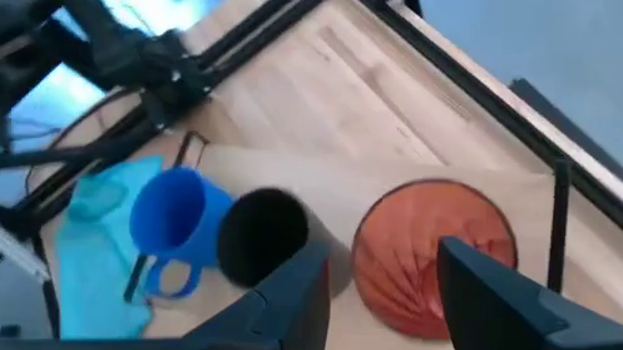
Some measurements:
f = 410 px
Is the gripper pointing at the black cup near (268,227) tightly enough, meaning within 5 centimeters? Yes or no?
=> No.
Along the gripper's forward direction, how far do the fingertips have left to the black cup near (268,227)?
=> 21.7 centimeters ahead.
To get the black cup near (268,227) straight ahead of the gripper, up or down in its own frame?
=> It's down in the gripper's frame.
